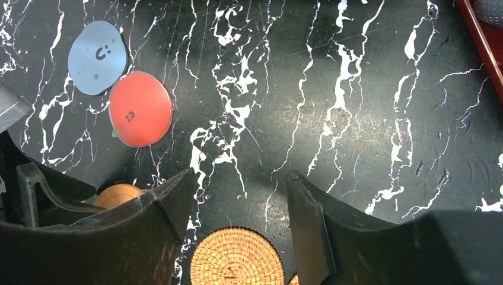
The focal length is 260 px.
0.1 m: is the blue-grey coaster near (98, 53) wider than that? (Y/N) N.
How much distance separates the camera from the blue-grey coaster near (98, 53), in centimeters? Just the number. 30.9
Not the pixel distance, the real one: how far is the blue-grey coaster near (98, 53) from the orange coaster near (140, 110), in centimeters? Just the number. 9.2
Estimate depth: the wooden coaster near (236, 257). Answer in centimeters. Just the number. 26.2
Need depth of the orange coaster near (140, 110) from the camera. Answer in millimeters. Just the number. 296
